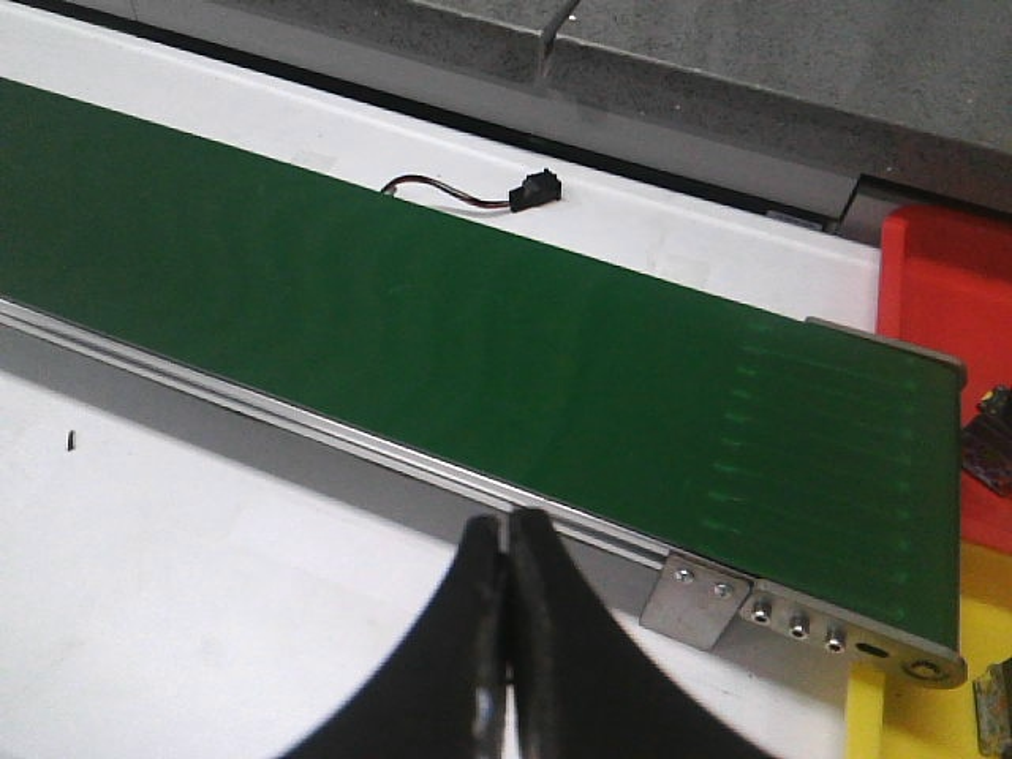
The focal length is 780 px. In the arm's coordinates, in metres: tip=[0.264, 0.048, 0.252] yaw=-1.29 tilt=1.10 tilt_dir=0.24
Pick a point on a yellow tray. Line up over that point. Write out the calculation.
Yellow tray: pixel (897, 720)
Going straight down, the gripper lands: below the picture
Offset right in the picture ≈ 0.181 m
Offset up in the picture ≈ 0.058 m
Picture right, in the arm's axes = (cos(yaw), sin(yaw)) = (cos(-1.29), sin(-1.29)) = (0.277, -0.961)
Picture up, in the arm's axes = (-sin(yaw), cos(yaw)) = (0.961, 0.277)
Move = offset right · picture right + offset up · picture up = 0.181 · (0.277, -0.961) + 0.058 · (0.961, 0.277) = (0.106, -0.158) m
New position = tip + move = (0.264, 0.048) + (0.106, -0.158) = (0.370, -0.110) m
Length of the move = √(0.106² + (-0.158)²) = 0.190 m
Lined up already (within 0.02 m)? 0.190 ≥ 0.02, so no
